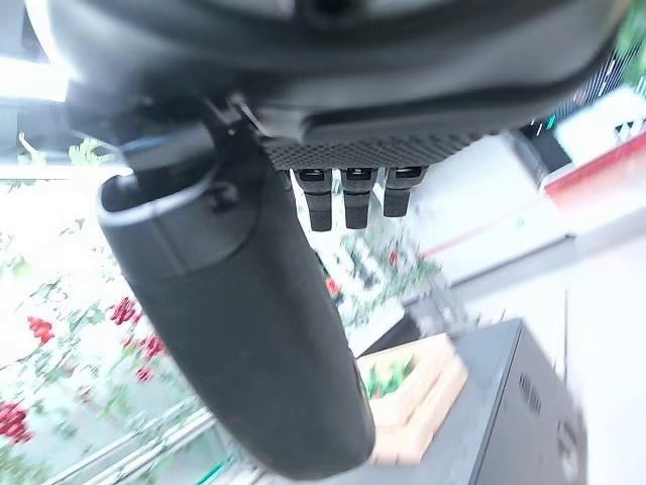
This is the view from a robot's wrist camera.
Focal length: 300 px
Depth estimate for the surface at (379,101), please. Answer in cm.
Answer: 5.4 centimetres
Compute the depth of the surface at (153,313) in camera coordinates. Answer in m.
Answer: 0.064 metres
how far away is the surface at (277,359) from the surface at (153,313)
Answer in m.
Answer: 0.028 metres
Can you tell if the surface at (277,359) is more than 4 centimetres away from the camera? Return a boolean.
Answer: True
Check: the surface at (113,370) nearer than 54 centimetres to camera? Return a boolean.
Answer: False
